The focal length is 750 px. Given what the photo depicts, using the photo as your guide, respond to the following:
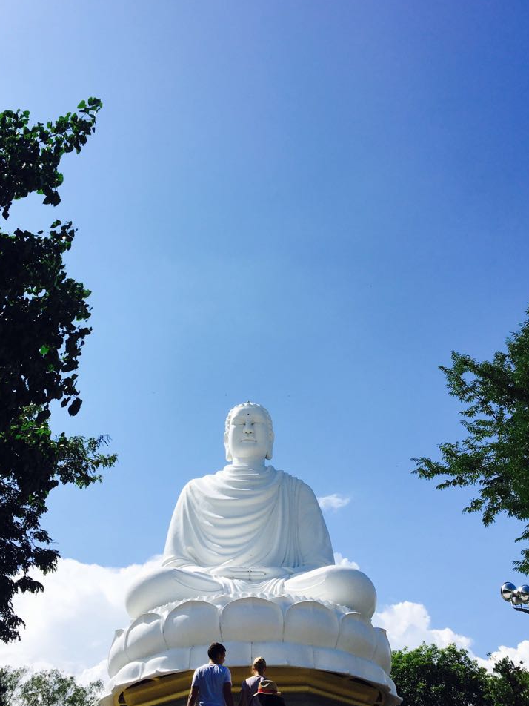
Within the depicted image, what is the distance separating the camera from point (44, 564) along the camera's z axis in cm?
1326

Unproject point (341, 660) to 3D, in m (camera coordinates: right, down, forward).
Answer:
(0.85, 3.40, 8.42)

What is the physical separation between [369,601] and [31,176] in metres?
6.18

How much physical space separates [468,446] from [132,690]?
540cm

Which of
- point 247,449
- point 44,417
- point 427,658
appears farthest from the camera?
point 427,658

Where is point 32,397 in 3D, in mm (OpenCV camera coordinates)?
(-2259, 437, 7302)

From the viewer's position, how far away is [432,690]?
25.2 meters

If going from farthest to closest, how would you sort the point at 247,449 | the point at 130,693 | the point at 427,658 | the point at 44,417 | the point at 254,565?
the point at 427,658, the point at 247,449, the point at 254,565, the point at 130,693, the point at 44,417

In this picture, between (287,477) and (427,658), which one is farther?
(427,658)

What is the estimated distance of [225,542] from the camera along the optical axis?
11263mm

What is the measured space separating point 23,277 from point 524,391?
253 inches

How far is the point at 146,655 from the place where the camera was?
8569 mm

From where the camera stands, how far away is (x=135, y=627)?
872 centimetres

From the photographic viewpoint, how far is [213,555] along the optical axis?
11018mm

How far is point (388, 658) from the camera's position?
934cm

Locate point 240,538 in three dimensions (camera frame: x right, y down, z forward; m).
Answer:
(-0.36, 2.75, 11.26)

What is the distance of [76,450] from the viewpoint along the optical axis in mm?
14557

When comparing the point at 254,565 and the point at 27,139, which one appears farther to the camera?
the point at 254,565

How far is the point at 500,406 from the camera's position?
1035cm

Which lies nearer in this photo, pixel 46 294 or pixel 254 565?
pixel 46 294

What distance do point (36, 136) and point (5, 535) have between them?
7381mm

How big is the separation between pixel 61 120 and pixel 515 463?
660 centimetres

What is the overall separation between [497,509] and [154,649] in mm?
4709
